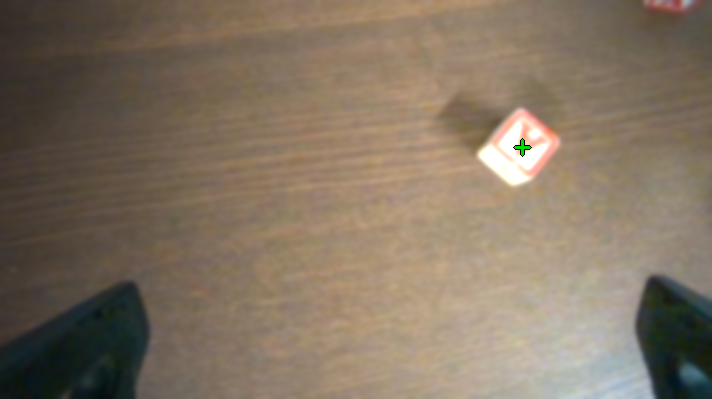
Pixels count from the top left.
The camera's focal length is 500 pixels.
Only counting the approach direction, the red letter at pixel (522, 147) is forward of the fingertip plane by 0.176 m.
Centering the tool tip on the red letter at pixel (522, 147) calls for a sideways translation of 0.071 m right.
